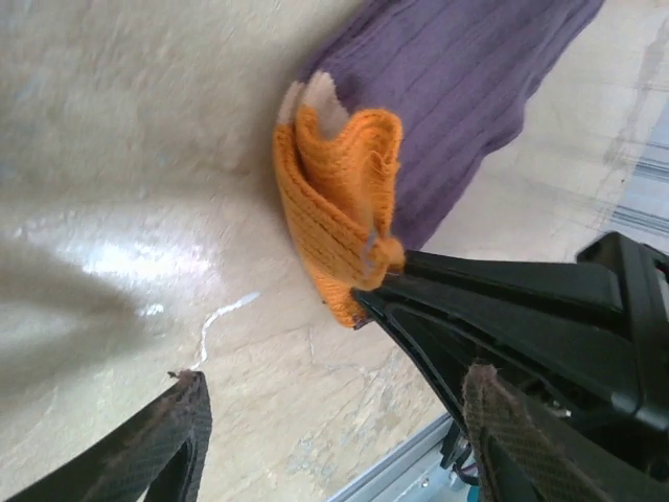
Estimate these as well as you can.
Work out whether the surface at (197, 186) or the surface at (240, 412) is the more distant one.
The surface at (240, 412).

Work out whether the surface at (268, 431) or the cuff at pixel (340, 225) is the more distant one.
The surface at (268, 431).

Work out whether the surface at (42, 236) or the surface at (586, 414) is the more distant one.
The surface at (586, 414).

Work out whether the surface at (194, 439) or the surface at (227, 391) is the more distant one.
The surface at (227, 391).

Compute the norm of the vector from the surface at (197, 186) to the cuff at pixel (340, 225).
About 3.7 cm.

